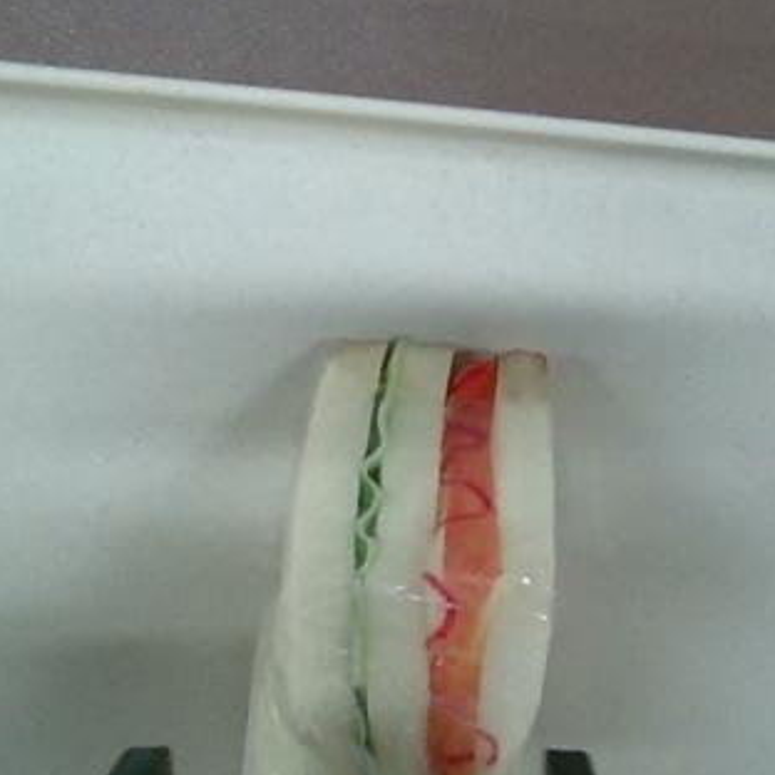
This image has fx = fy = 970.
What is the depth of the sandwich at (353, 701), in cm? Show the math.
True size ≈ 5.4 cm
Edge pixels: (249, 701), (540, 701)
Size in the image = 540 - 249 = 291 px
Depth = focal length · true size / size in the image = 970 · 5.4 / 291 = 18.0 cm
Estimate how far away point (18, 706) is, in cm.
22.7
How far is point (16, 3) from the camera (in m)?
0.185
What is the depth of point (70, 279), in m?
0.199
